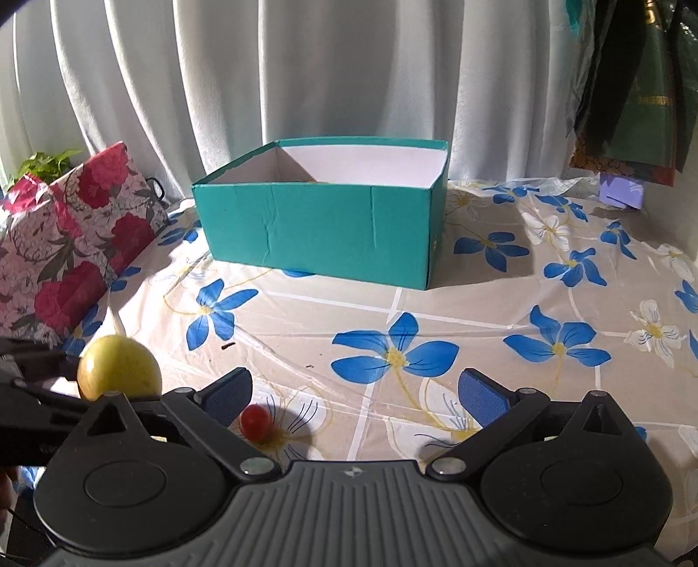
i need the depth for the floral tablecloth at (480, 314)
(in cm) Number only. 29.7
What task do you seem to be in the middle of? You seem to be picking up pieces of fruit or similar items from the table, perhaps to put them in the box.
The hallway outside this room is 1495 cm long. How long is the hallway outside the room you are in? It is 1495 cm long.
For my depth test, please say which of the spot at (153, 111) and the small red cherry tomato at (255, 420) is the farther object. spot at (153, 111)
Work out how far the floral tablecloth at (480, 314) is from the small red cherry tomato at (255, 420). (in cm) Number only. 22.1
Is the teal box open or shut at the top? The teal box is open at the top.
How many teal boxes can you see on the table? There is one teal box on the table.
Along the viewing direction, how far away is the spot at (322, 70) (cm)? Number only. 45.1
